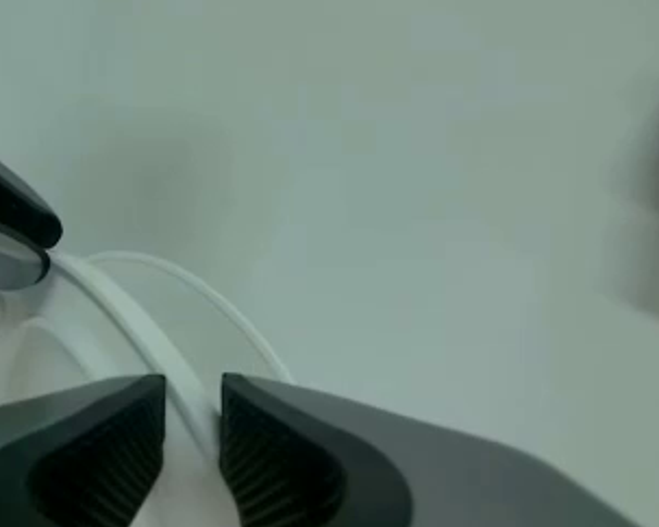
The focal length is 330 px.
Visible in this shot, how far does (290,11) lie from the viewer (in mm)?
376

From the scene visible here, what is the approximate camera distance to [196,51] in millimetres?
435

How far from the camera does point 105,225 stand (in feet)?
1.964

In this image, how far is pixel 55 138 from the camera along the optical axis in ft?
1.807

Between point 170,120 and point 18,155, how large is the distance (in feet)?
1.360

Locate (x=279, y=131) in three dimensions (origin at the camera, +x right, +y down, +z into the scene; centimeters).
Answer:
(-6.0, -17.6, 42.1)

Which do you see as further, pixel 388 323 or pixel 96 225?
pixel 96 225

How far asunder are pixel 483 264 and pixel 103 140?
719mm

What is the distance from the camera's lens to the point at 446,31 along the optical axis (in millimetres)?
328

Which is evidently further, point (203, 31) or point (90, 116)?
point (90, 116)

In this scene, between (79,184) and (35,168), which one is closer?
(35,168)

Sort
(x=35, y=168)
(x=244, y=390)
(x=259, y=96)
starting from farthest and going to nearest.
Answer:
(x=35, y=168) > (x=259, y=96) > (x=244, y=390)

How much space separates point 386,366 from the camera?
431 millimetres

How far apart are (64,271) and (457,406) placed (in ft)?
1.422

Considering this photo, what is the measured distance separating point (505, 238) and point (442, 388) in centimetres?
18.4

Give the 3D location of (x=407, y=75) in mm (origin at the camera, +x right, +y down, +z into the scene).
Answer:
(100, -205, 354)

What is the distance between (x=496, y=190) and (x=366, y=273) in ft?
0.561

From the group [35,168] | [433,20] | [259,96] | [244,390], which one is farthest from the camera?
[35,168]

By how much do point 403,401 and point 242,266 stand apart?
0.285 meters

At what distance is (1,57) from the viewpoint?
35.6 cm

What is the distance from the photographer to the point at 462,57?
331mm

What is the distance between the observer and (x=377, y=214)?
1.316 feet

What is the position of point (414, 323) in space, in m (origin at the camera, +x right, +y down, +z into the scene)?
(0.101, 0.070, 0.410)
